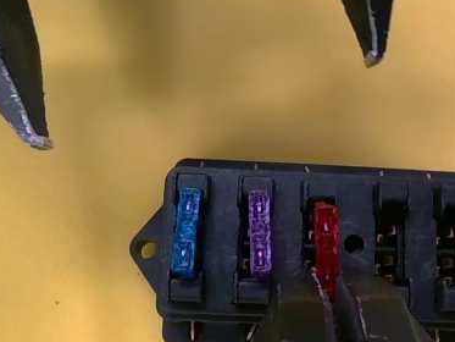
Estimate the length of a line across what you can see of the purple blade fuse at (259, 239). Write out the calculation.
Real size ≈ 2.1 cm
Edge pixels: (259, 188), (259, 277)
Apparent size = 277 - 188 = 89 px
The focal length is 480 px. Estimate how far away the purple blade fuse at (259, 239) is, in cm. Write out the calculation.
Distance = focal length · real size / apparent size = 480 · 2.1 / 89 = 11.3 cm
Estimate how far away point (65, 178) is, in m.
0.14
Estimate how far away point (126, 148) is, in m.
0.14
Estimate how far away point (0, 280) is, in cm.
12.8
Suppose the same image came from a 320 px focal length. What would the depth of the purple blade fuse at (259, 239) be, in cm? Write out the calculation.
Distance = focal length · real size / apparent size = 320 · 2.1 / 89 = 7.6 cm
